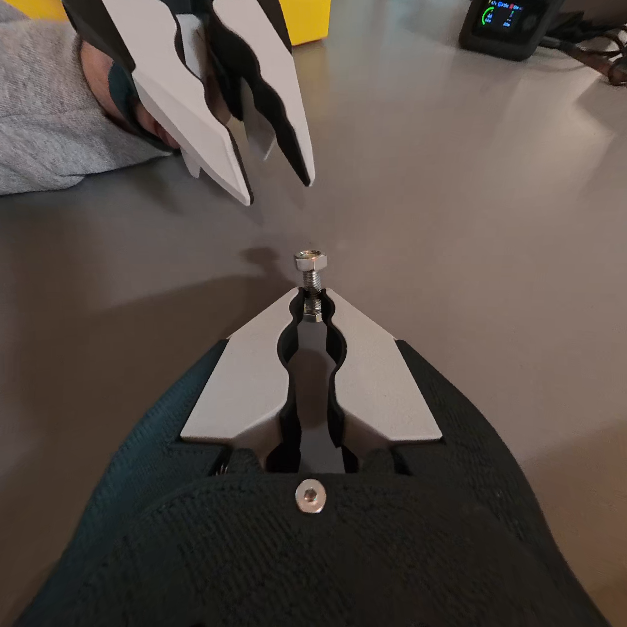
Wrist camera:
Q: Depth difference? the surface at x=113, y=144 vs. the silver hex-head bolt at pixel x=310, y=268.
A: 2.3 inches
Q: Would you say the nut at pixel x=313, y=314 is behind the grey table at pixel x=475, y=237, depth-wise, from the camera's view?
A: no
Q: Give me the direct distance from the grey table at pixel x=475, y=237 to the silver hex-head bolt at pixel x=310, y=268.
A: 5.1 inches
